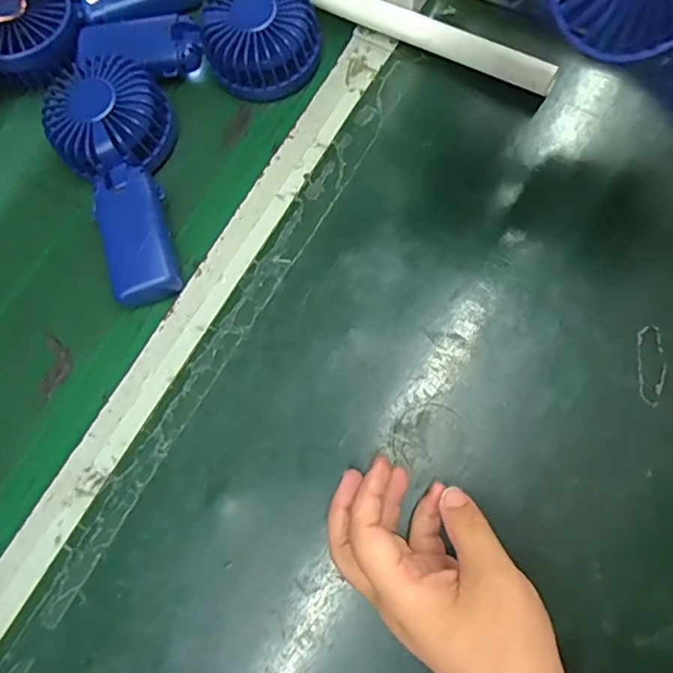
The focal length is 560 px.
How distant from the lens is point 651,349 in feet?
1.152

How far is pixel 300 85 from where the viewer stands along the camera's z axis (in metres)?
0.423

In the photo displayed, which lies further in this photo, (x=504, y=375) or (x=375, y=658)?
(x=504, y=375)

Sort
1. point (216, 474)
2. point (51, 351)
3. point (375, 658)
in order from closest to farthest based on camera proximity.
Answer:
point (375, 658)
point (216, 474)
point (51, 351)

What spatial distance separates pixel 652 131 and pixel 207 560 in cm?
40.6

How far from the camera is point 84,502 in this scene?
341mm

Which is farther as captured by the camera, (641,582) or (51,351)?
(51,351)

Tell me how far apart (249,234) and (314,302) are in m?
0.070

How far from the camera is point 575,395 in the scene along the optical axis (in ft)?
1.130

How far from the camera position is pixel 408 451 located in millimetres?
340

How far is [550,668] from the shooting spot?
24.6 centimetres

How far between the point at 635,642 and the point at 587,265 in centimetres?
22.2

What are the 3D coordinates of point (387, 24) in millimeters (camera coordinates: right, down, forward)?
(38, -233, 416)

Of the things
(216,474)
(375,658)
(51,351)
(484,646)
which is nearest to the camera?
(484,646)

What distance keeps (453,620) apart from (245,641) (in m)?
0.129

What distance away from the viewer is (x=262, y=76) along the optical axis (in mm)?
405

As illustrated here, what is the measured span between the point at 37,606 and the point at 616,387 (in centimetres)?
36.8

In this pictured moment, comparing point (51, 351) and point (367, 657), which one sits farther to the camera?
point (51, 351)

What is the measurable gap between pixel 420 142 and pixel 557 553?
0.929 feet

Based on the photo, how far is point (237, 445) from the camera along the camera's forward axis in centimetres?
34.3

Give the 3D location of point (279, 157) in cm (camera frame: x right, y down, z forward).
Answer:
(-4.2, -13.2, 40.9)

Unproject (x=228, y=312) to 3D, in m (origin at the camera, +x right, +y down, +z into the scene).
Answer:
(-0.071, -0.016, 0.367)

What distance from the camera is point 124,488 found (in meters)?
0.337
